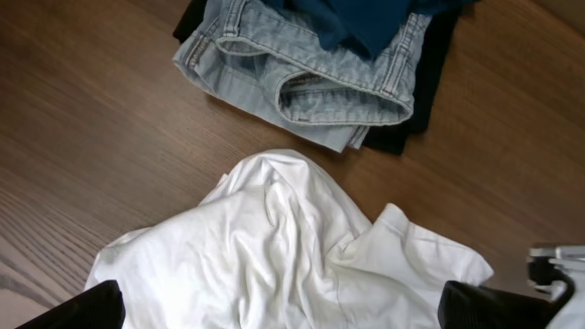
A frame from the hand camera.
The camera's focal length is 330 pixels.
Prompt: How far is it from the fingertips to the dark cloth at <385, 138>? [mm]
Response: 293

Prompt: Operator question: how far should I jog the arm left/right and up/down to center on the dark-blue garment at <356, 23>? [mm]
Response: 61 right, then 71 up

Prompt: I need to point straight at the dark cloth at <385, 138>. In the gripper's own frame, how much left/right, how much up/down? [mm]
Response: 110 right, then 42 down

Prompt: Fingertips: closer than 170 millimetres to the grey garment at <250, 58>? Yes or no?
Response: No

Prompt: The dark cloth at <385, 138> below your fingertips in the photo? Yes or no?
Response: No

